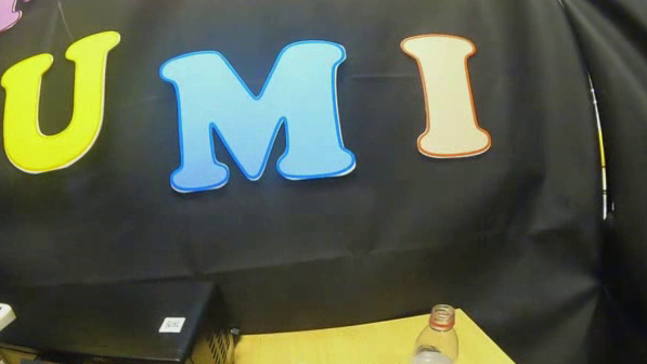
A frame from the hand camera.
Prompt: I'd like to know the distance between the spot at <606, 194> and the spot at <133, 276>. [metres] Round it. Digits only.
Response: 1.10

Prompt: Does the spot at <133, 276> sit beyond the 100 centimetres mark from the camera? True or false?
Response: False.

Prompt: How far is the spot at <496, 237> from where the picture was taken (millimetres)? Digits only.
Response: 663

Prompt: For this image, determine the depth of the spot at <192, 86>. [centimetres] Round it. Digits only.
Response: 56

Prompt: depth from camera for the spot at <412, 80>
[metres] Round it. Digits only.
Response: 0.61

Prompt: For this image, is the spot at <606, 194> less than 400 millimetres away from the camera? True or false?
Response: False.

